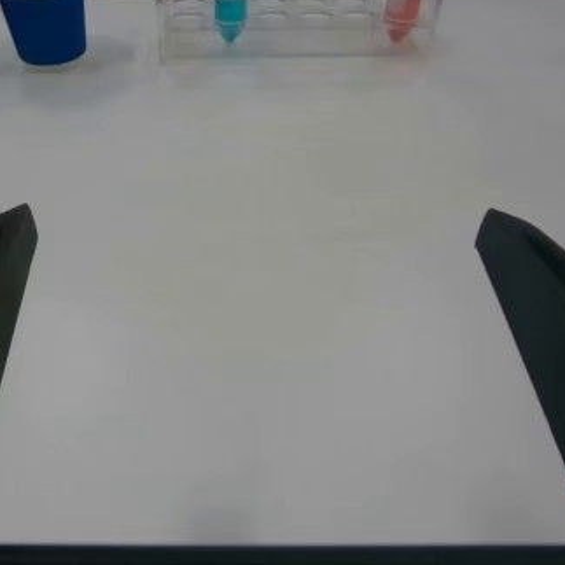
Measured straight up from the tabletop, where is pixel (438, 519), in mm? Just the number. 0
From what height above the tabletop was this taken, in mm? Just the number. 226
